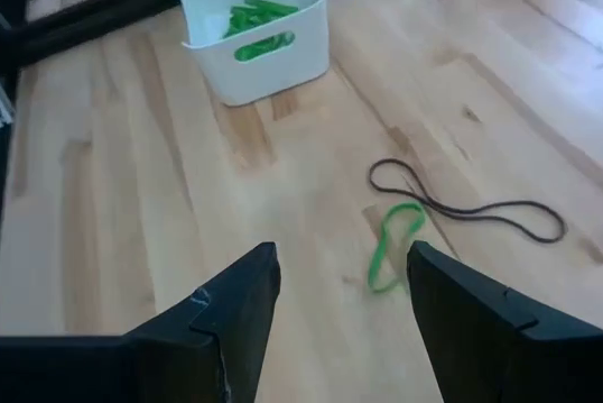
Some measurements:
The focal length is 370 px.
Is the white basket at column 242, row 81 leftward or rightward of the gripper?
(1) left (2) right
1
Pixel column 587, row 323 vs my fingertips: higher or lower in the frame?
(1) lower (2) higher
1
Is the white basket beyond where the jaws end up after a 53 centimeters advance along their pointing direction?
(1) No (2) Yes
1
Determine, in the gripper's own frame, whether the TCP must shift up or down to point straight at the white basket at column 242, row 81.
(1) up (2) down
1
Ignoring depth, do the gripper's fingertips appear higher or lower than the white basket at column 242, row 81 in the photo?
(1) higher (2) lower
2
